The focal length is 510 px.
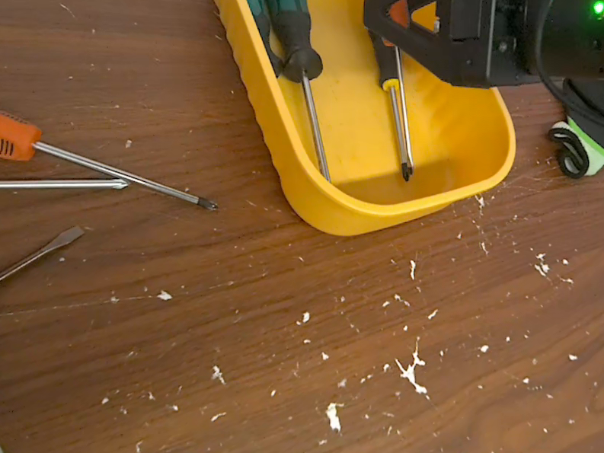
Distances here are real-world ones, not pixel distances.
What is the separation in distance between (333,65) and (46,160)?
0.198m

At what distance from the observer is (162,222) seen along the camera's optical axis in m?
0.314

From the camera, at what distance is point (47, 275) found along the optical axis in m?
0.288

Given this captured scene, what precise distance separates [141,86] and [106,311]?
134mm

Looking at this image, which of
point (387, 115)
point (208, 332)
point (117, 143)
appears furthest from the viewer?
point (387, 115)

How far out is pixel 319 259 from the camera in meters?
0.334

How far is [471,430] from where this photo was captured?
32.3cm

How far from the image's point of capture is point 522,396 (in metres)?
0.343

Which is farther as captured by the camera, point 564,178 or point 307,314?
point 564,178

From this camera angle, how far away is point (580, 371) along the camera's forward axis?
364 mm

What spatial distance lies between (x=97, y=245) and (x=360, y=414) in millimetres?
172

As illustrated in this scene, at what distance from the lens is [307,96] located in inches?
13.89

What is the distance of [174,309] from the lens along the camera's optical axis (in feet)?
0.982

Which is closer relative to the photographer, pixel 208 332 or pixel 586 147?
pixel 208 332

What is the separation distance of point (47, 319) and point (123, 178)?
0.079 m

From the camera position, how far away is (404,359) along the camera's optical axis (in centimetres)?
32.7

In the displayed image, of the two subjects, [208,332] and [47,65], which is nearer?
[208,332]

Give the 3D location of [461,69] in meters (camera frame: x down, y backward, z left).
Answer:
(-0.067, -0.224, -0.074)

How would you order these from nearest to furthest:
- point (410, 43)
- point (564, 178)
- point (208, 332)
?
point (410, 43)
point (208, 332)
point (564, 178)

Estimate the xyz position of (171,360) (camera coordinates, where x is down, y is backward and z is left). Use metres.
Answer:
(0.065, -0.291, 0.066)

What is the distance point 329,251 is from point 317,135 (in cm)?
7.5

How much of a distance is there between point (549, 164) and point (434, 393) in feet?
0.746

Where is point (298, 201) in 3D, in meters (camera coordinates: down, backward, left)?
(-0.014, -0.320, 0.000)
